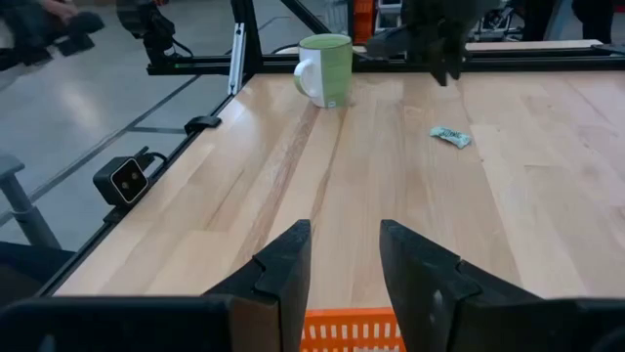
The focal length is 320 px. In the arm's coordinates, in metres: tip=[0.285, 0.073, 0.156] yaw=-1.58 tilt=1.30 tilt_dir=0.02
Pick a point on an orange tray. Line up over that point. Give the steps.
Orange tray: at (342, 330)
Spot straight below the gripper: below the image
Gap right in the image ≈ -0.005 m
Gap up in the image ≈ 0.030 m
Image right, in the arm's axes = (cos(yaw), sin(yaw)) = (cos(-1.58), sin(-1.58)) = (-0.009, -1.000)
Image up, in the arm's axes = (-sin(yaw), cos(yaw)) = (1.000, -0.009)
Move = gap right × image right + gap up × image up = -0.005 × (-0.009, -1.000) + 0.030 × (1.000, -0.009) = (0.030, 0.005) m
Target = tip + move = (0.285, 0.073) + (0.030, 0.005) = (0.315, 0.078) m
Length of the move = √(0.030² + 0.005²) = 0.030 m
Lined up before the move (within 0.02 m)? 0.030 ≥ 0.02, so no
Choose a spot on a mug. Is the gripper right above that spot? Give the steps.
Mug: at (324, 66)
Spot straight below the gripper: below the image
Gap right in the image ≈ -0.002 m
Gap up in the image ≈ 0.420 m
Image right, in the arm's axes = (cos(yaw), sin(yaw)) = (cos(-1.58), sin(-1.58)) = (-0.009, -1.000)
Image up, in the arm's axes = (-sin(yaw), cos(yaw)) = (1.000, -0.009)
Move = gap right × image right + gap up × image up = -0.002 × (-0.009, -1.000) + 0.420 × (1.000, -0.009) = (0.420, -0.002) m
Target = tip + move = (0.285, 0.073) + (0.420, -0.002) = (0.705, 0.071) m
Length of the move = √(0.420² + (-0.002)²) = 0.420 m
Lined up (within 0.02 m)? 0.420 ≥ 0.02, so no
